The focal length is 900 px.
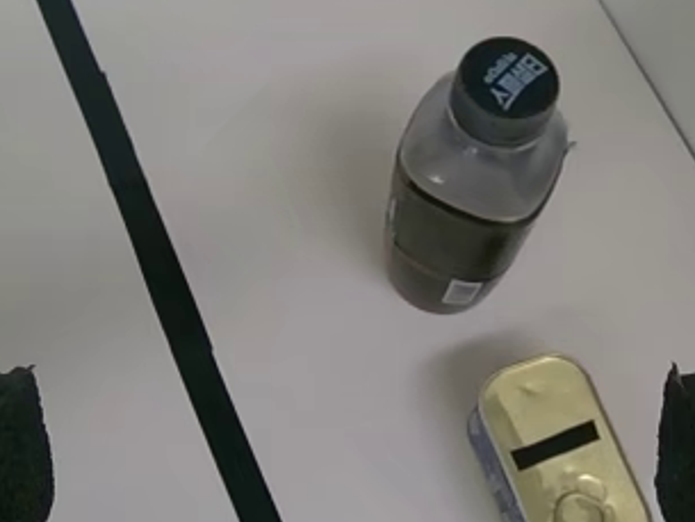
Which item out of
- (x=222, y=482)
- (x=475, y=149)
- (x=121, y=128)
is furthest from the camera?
(x=121, y=128)

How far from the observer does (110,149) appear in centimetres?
50.3

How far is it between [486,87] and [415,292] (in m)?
0.146

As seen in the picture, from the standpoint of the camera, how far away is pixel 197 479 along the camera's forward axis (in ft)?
1.406

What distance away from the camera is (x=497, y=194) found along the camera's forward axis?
1.175 feet

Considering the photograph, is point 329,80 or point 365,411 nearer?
point 365,411

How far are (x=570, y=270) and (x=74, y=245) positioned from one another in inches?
10.41

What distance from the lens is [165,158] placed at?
19.79 inches

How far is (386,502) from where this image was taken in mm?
428

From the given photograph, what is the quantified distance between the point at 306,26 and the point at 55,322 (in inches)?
8.91

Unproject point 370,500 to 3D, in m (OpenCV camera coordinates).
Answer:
(0.011, 0.116, 0.428)

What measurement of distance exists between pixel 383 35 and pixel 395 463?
25.9 cm

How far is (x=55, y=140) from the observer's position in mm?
503

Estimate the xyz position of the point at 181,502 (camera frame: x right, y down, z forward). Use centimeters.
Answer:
(-7.9, 11.5, 42.3)

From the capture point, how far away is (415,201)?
0.380 metres

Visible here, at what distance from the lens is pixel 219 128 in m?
0.513

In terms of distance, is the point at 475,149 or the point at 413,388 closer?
the point at 475,149

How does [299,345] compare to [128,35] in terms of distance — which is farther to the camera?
[128,35]

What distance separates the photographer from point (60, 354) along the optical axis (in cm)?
45.2

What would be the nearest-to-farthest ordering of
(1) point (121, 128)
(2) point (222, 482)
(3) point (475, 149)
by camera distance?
(3) point (475, 149)
(2) point (222, 482)
(1) point (121, 128)

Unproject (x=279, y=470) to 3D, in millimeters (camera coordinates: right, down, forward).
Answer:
(-33, 102, 433)

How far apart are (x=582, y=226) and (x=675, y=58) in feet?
0.383

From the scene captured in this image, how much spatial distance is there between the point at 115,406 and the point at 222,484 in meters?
0.065
